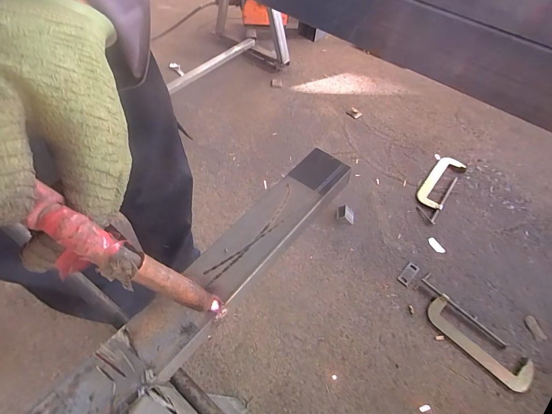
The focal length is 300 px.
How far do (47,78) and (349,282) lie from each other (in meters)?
1.066

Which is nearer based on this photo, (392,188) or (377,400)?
(377,400)

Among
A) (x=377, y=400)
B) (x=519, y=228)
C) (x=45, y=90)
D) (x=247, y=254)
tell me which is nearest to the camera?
(x=45, y=90)

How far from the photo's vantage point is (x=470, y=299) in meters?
1.118

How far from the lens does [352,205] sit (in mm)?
1307

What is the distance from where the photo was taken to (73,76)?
0.162 meters

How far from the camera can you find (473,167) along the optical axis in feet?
4.727

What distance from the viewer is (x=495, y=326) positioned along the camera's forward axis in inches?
40.95

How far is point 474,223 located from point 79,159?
5.000 ft

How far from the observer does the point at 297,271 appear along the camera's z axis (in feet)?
3.568

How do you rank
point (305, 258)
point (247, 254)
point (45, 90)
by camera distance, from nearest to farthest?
1. point (45, 90)
2. point (247, 254)
3. point (305, 258)

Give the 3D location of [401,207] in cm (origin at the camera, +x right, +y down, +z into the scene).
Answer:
(54.3, 0.1, 131.1)

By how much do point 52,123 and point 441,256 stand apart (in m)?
1.324

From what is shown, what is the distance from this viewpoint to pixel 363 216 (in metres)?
1.279

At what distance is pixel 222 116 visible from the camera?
1561mm

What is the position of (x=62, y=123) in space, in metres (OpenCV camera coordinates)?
(-0.113, -0.044, 0.160)

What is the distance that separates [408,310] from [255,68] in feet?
5.011

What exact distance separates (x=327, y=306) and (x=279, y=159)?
69.4 centimetres

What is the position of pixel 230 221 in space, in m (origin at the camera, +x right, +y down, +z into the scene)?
(-0.181, 0.059, 1.205)

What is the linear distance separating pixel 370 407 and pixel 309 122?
1240 millimetres

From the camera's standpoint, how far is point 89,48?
17.3 centimetres

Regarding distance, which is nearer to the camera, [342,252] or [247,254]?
[247,254]

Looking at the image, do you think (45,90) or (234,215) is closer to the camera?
(45,90)
